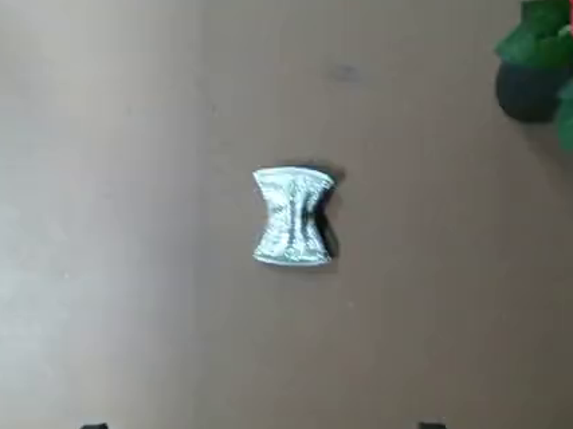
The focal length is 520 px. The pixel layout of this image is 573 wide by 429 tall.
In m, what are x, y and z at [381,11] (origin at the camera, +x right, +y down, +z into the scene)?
(0.113, -0.239, 0.624)

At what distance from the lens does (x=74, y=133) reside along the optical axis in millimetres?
650

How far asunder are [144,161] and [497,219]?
0.440 m

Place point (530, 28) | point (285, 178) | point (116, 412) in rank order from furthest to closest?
point (116, 412) > point (285, 178) > point (530, 28)

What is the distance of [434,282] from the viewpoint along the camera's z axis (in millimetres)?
641

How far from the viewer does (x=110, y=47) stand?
0.642 m

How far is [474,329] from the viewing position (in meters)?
0.642

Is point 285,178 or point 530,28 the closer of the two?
point 530,28

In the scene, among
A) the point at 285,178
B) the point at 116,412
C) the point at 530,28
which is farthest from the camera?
the point at 116,412

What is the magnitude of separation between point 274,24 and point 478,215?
0.337 metres

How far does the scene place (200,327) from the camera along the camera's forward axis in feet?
2.157

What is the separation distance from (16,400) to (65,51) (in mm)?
452

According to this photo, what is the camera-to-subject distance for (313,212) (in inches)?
24.87

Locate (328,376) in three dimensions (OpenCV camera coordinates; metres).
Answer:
(0.054, 0.208, 0.654)

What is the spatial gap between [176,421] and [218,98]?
1.368 feet

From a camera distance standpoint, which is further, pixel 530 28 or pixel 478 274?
pixel 478 274

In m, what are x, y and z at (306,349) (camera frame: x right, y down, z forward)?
(0.026, 0.172, 0.653)

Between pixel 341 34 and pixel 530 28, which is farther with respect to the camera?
pixel 341 34

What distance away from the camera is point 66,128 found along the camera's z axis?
65.0 centimetres

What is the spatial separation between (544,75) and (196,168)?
39.4cm

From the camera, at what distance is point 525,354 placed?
2.103ft

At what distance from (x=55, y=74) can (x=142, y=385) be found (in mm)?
404

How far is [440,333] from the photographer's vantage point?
64.4 centimetres
